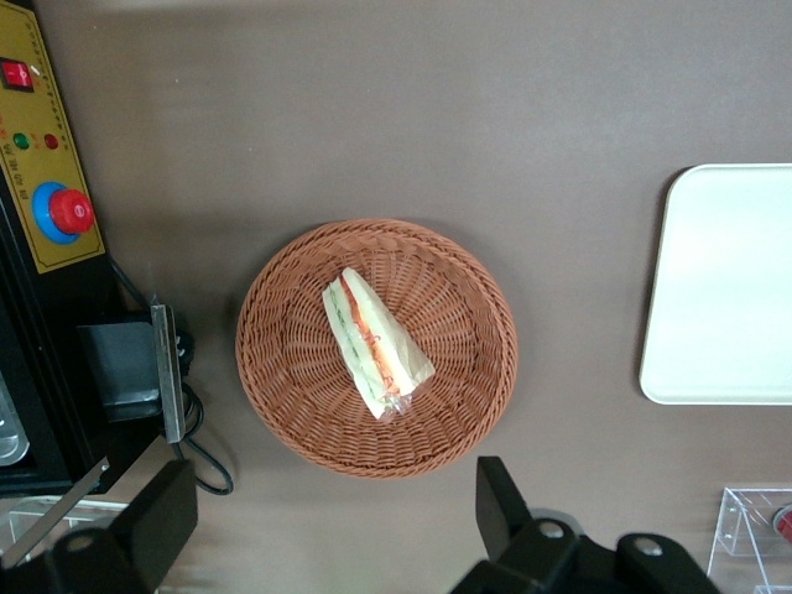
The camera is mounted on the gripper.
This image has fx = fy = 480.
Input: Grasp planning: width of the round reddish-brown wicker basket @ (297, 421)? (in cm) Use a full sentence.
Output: The true width of the round reddish-brown wicker basket @ (297, 421) is 29.1 cm.
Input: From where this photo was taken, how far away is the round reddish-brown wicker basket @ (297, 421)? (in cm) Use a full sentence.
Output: From the look of it, the round reddish-brown wicker basket @ (297, 421) is 54.8 cm from the camera.
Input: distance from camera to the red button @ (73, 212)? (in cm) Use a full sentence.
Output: From the viewpoint of this photo, the red button @ (73, 212) is 44.6 cm away.
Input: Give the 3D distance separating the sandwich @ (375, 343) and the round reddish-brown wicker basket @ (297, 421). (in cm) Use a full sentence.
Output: The real-world distance between the sandwich @ (375, 343) and the round reddish-brown wicker basket @ (297, 421) is approximately 16.7 cm.
